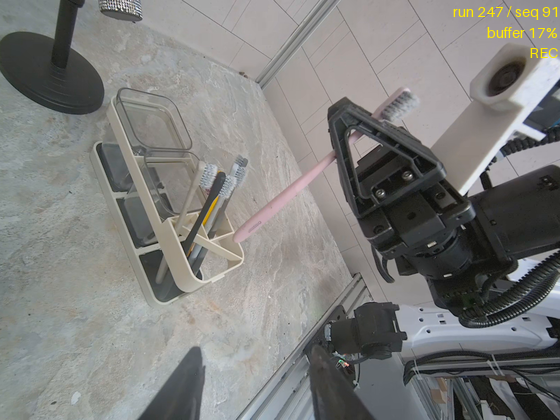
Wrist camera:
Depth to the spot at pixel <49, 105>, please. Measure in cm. The spot at pixel <49, 105> sits about 28.0 centimeters away.
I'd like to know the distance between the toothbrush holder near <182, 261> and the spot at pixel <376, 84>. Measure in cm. My estimate is 70.5 centimeters.
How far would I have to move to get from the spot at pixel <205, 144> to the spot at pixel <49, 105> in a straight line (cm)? Straight line: 24.4 centimeters.
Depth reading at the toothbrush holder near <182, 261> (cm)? 22.7 centimeters from the camera.
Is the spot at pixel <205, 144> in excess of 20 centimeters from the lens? yes
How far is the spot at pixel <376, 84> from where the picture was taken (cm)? Estimated at 70.0 centimeters.
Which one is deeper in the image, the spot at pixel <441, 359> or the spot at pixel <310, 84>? The spot at pixel <310, 84> is the farther one.
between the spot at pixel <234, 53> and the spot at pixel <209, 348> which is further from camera I'd go with the spot at pixel <234, 53>.
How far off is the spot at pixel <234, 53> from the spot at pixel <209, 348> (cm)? Estimated: 74.3 centimeters.
